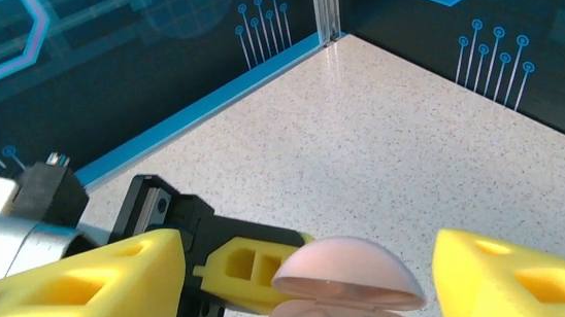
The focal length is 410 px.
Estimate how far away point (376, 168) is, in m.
0.60
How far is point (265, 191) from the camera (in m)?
0.60
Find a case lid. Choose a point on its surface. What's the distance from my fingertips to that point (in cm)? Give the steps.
Where the fingertips would meet: pixel (307, 249), depth: about 9.3 cm
Case lid: pixel (339, 270), depth: about 12.0 cm
Forward = object depth - fingertip depth = 12.0 - 9.3 = 2.7 cm
Right of the fingertips: about 1.0 cm
Down from the fingertips: about 1.6 cm
Straight-line distance = sqrt(forward^2 + right^2 + down^2) = sqrt(2.7^2 + 1.0^2 + 1.6^2) = 3.3 cm
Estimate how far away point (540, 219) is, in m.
0.51
